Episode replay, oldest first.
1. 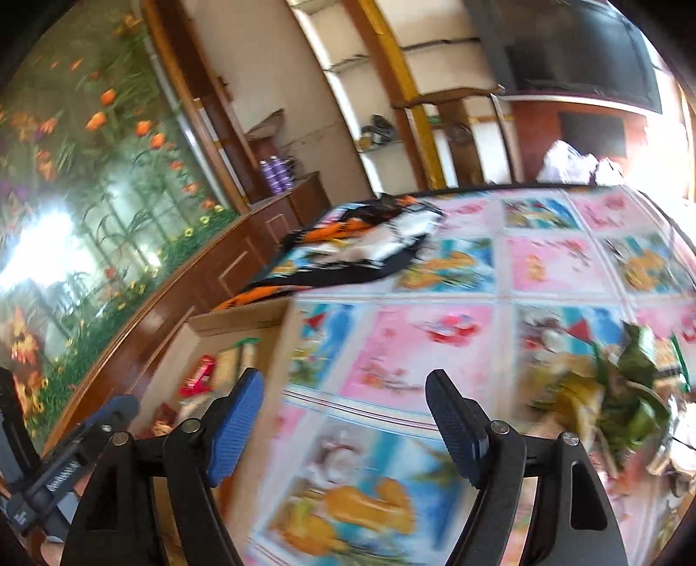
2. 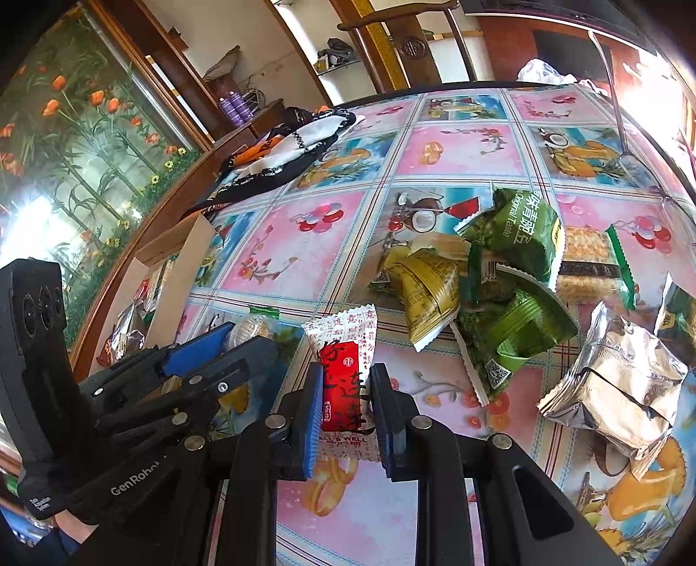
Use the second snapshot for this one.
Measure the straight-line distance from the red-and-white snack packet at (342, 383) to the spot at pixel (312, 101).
The Euclidean distance from the red-and-white snack packet at (342, 383) to the spot at pixel (312, 101) measures 175.4 centimetres.
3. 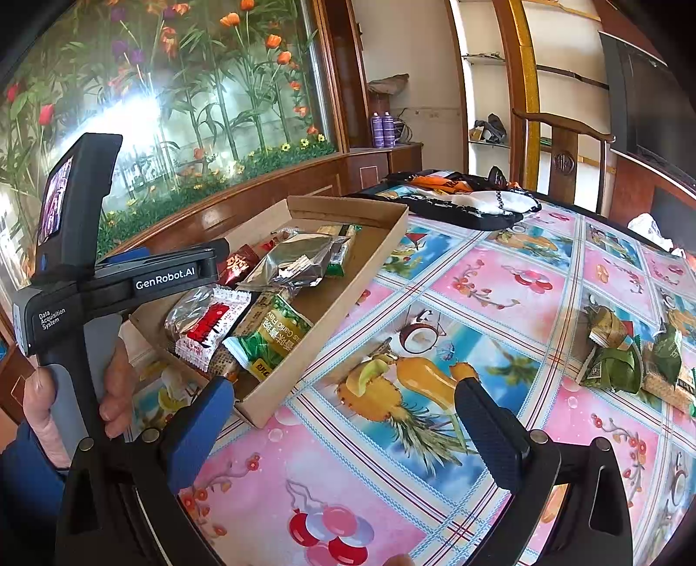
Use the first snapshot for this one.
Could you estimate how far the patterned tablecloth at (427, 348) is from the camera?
Measured from the camera, the patterned tablecloth at (427, 348) is 23.9 centimetres away.
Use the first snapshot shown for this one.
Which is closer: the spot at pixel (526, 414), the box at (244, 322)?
The spot at pixel (526, 414) and the box at (244, 322) differ in depth, and the closer of them is the spot at pixel (526, 414).
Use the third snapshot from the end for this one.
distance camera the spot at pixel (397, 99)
The spot at pixel (397, 99) has a depth from the camera of 107.3 centimetres.
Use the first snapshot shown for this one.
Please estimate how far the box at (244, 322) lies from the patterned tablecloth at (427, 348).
A straight line from the box at (244, 322) to the patterned tablecloth at (427, 348) would be 24.0 centimetres long.
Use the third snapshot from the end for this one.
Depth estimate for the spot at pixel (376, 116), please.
Along the camera's viewing axis, the spot at pixel (376, 116) is 121.1 centimetres out.
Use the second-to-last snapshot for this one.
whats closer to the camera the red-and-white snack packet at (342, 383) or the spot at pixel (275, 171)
From the camera's viewpoint, the closer of the red-and-white snack packet at (342, 383) and the spot at pixel (275, 171) is the red-and-white snack packet at (342, 383).
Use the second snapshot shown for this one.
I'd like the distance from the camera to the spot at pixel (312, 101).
The spot at pixel (312, 101) has a depth from the camera of 131.2 centimetres.
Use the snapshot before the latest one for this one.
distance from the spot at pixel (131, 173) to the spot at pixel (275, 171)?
As the crow flies, the spot at pixel (131, 173) to the spot at pixel (275, 171) is 113.3 centimetres.
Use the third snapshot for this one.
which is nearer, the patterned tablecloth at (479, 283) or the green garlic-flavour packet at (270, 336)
Comparing how far the patterned tablecloth at (479, 283) and the green garlic-flavour packet at (270, 336) are from the camera, the nearer is the green garlic-flavour packet.
